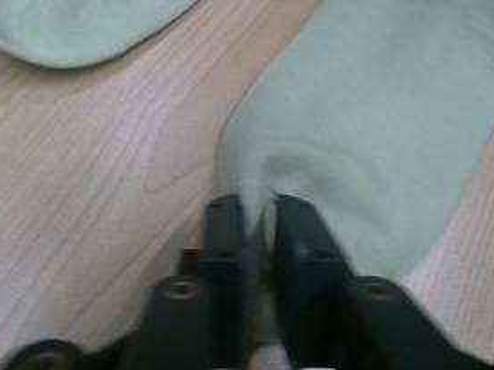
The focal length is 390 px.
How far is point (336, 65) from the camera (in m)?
0.123
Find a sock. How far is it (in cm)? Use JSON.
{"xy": [356, 134], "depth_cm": 11.1}
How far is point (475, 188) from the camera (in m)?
0.128
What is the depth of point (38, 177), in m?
0.115
